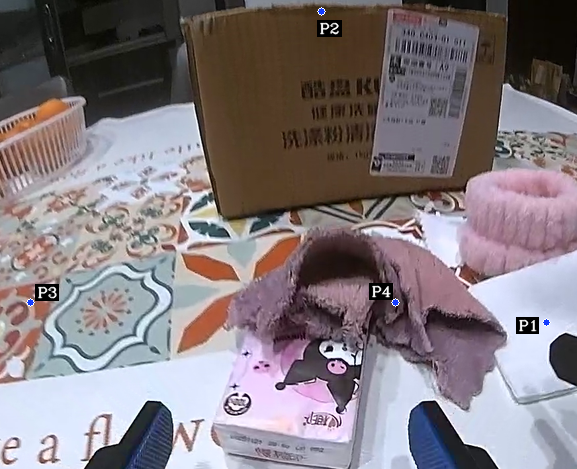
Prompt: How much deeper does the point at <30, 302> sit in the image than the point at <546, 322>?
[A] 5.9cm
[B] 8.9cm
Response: [A] 5.9cm

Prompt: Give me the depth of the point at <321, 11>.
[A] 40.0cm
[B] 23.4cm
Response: [B] 23.4cm

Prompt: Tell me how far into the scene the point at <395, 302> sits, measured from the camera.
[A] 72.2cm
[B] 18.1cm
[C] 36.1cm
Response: [B] 18.1cm

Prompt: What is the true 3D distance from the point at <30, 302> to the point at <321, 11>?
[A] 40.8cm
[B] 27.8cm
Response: [B] 27.8cm

